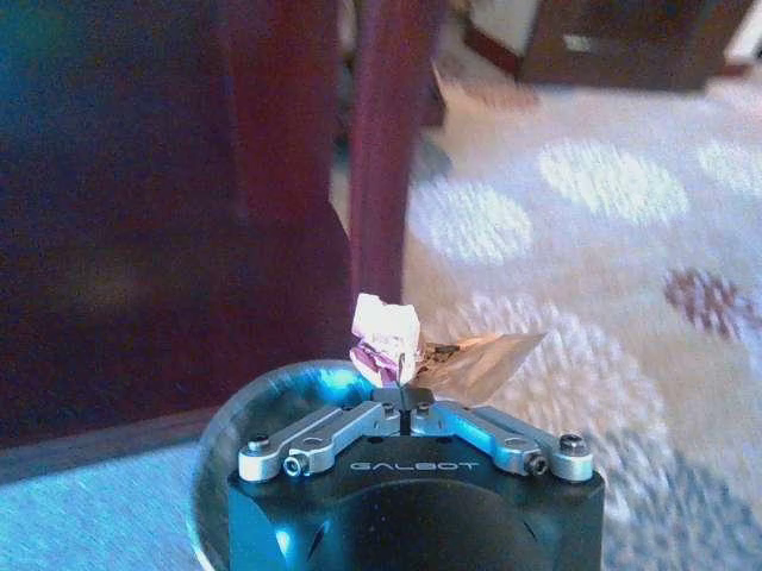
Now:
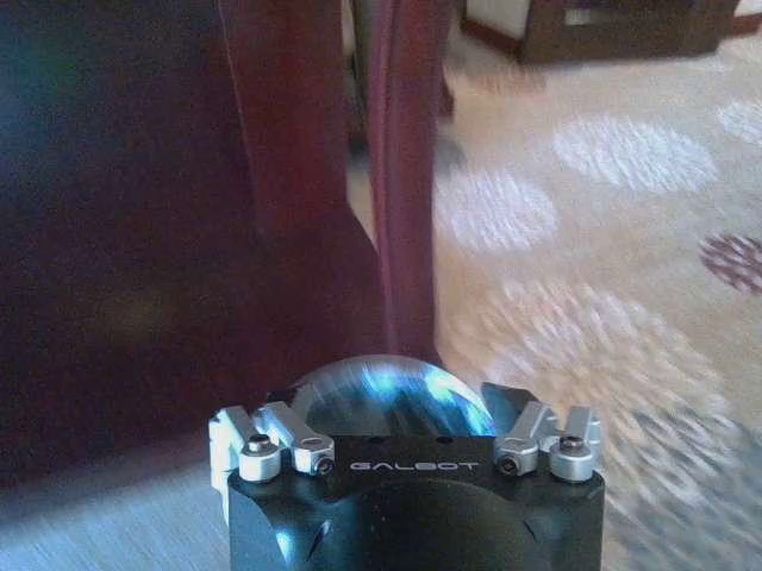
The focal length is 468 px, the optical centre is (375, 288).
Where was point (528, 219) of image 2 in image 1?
[504, 235]
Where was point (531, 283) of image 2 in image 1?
[500, 298]
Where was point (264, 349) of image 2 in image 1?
[232, 339]
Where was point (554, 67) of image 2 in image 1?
[548, 87]
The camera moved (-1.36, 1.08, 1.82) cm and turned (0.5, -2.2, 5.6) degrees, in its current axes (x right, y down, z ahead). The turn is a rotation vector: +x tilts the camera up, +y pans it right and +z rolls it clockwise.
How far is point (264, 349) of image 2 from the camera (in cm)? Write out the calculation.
Match in image 1: (232, 339)
Lens distortion: small
Without the rotation = (232, 339) rotated by (-0.5, 2.2, -5.6) degrees = (257, 355)
Disparity in x = 257 - 264 = -7 px, too small to triangulate
Estimated depth ≈ 60.5 cm
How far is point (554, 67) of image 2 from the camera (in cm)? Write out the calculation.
Match in image 1: (548, 87)
Lens distortion: small
Without the rotation = (548, 87) rotated by (-0.5, 2.2, -5.6) degrees = (547, 72)
Disparity in x = 547 - 554 = -7 px, too small to triangulate
Estimated depth ≈ 155.2 cm
